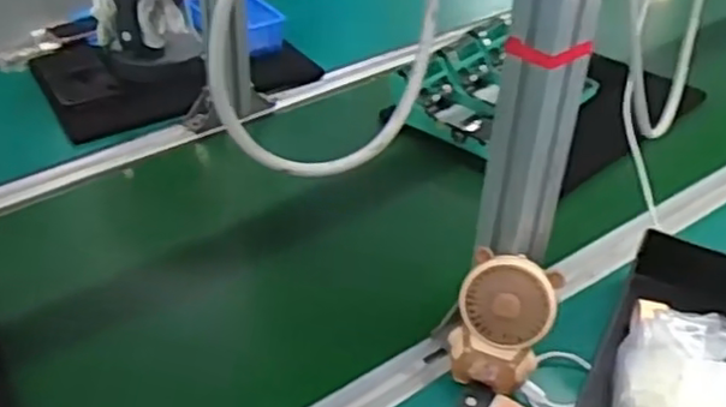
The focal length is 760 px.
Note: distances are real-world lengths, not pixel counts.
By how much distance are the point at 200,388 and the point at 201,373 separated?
0.017 meters

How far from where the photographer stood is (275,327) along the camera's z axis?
2.934 feet

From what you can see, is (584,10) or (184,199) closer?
(584,10)

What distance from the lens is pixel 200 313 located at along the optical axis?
85.4cm

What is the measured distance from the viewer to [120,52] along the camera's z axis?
1.015 metres

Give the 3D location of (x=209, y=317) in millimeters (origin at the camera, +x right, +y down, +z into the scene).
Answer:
(-175, 131, 861)

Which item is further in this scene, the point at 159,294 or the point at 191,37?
the point at 191,37

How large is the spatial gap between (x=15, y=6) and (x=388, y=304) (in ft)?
2.412

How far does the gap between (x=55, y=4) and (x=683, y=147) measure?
4.491ft

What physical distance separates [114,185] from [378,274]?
12.96 inches

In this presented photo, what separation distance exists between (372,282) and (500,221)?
0.344 metres

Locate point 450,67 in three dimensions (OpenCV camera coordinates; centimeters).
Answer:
(10.7, -16.9, 96.0)

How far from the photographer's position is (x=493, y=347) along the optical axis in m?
0.598

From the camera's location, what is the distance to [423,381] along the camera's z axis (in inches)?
24.40

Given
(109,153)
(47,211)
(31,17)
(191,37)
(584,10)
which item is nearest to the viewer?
(584,10)

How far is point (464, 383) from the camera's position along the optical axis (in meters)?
0.614

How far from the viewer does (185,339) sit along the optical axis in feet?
2.806

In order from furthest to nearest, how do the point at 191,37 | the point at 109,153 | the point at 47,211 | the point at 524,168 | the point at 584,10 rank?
the point at 191,37
the point at 109,153
the point at 47,211
the point at 524,168
the point at 584,10

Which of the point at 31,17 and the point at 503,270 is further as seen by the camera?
the point at 31,17

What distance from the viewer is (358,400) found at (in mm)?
598

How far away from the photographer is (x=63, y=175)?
2.640 ft

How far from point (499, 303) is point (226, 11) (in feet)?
1.631

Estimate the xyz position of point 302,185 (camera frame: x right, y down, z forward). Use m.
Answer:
(-0.069, -0.020, 0.864)
